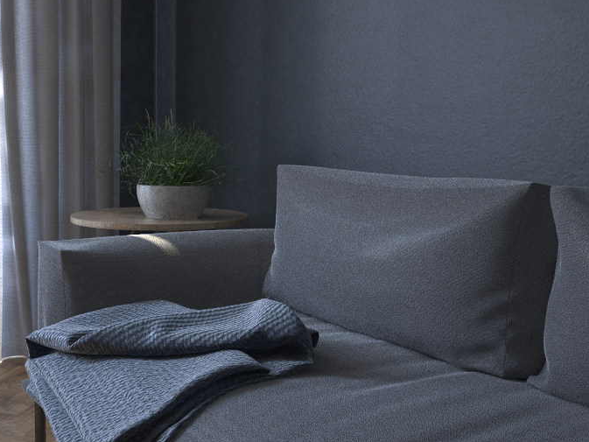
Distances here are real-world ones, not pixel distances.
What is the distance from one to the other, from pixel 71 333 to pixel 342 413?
69cm

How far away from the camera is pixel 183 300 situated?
80.8 inches

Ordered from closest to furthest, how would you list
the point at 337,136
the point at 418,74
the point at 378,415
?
1. the point at 378,415
2. the point at 418,74
3. the point at 337,136

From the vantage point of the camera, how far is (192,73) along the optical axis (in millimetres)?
3156

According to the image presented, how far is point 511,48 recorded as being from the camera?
6.12 feet

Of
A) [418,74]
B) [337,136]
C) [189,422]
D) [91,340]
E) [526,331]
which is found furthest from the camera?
[337,136]

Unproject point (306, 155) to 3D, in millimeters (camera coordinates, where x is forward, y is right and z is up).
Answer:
(2552, 40, 216)

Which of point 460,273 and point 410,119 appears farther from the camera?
point 410,119

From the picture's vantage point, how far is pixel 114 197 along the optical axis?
3189mm

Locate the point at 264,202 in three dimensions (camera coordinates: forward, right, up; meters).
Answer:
(2.77, -0.11, 0.07)

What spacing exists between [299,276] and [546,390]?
0.70 meters

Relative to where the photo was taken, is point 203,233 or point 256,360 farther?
point 203,233

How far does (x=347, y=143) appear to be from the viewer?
238 cm

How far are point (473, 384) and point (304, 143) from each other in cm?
127

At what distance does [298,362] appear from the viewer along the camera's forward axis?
1494 mm

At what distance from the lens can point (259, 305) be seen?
5.37 feet

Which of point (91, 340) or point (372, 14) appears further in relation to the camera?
point (372, 14)

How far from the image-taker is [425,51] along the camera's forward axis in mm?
2096

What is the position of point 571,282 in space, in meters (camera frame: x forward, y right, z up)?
(1.33, 0.47, -0.10)

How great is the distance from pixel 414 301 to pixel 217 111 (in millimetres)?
1612

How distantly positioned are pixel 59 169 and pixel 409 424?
7.13ft

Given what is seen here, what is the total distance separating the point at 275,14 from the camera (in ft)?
8.73

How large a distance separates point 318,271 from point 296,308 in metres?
0.19
